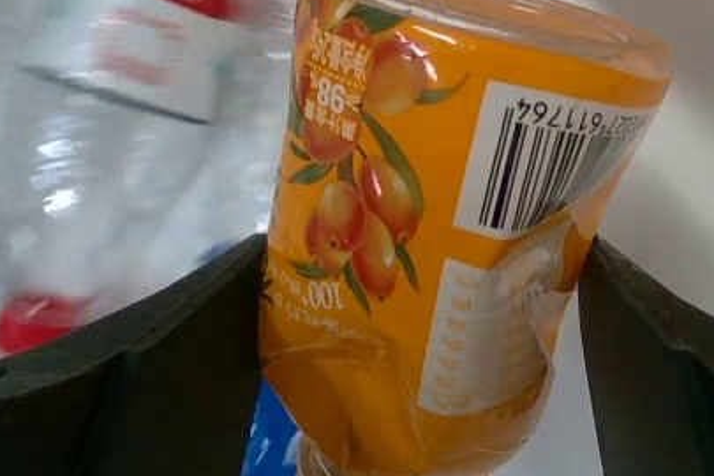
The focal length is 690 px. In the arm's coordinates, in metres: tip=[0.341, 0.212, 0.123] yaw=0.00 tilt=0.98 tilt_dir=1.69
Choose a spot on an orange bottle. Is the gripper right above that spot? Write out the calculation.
Orange bottle: pixel (427, 258)
Spot straight below the gripper: (425, 253)
Gap right in the image ≈ 0.011 m
Gap up in the image ≈ 0.001 m
Image right, in the arm's axes = (cos(yaw), sin(yaw)) = (cos(0.00), sin(0.00)) = (1.000, 0.000)
Image up, in the arm's axes = (-sin(yaw), cos(yaw)) = (0.000, 1.000)
Move = gap right × image right + gap up × image up = 0.011 × (1.000, 0.000) + 0.001 × (0.000, 1.000) = (0.011, 0.001) m
New position = tip + move = (0.341, 0.212) + (0.011, 0.001) = (0.352, 0.213) m
Length of the move = √(0.011² + 0.001²) = 0.011 m
Lined up (within 0.02 m)? 0.011 < 0.02, so yes
